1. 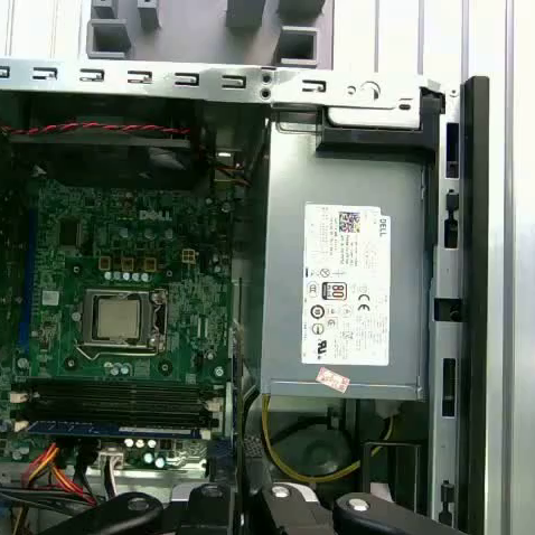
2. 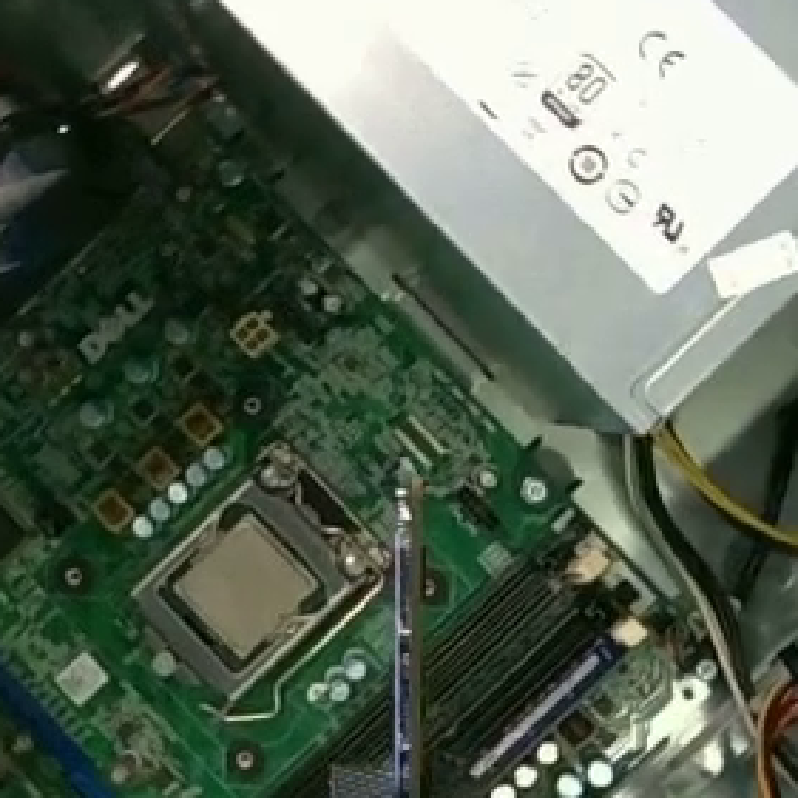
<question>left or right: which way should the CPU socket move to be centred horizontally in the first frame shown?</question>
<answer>right</answer>
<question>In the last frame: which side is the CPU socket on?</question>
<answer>left</answer>
